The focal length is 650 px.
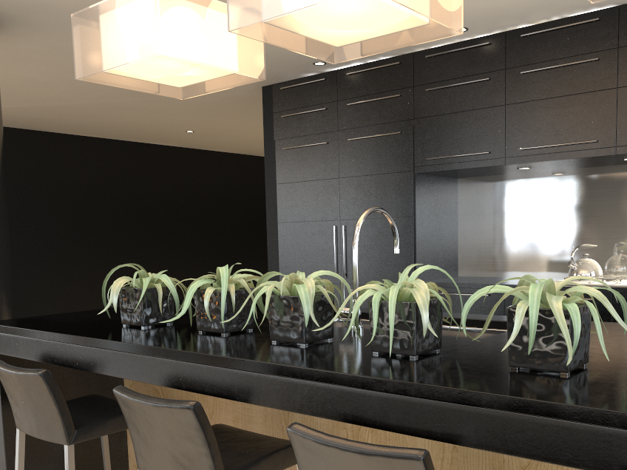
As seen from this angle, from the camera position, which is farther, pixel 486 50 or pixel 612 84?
pixel 486 50

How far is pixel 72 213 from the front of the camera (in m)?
8.30

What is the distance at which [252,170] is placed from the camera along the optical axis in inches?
423

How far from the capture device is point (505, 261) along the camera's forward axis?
522 cm

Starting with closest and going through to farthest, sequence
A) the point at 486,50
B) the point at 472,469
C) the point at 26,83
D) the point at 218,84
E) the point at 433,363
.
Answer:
1. the point at 433,363
2. the point at 472,469
3. the point at 218,84
4. the point at 486,50
5. the point at 26,83

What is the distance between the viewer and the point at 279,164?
19.2 feet

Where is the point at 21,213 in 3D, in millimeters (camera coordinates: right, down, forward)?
(-3423, -245, 7802)

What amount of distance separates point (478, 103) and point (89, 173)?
18.2ft

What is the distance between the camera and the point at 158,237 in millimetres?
9272

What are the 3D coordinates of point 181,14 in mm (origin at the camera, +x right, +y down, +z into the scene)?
(-477, -793, 2481)

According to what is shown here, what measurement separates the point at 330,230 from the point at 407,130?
3.46ft

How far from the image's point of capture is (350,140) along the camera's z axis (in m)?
5.35

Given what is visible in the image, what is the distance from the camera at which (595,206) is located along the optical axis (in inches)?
188

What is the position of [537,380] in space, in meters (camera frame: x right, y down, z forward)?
(0.48, 0.31, 1.37)

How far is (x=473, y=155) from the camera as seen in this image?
465 centimetres

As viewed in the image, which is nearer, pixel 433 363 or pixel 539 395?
pixel 539 395

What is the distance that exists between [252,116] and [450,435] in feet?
21.0

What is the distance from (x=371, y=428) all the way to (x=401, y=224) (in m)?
3.02

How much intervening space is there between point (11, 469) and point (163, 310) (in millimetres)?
994

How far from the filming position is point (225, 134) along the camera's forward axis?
8599 mm

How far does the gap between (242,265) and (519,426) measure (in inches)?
370

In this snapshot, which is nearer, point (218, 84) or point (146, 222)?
point (218, 84)

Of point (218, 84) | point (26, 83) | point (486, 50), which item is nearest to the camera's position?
point (218, 84)
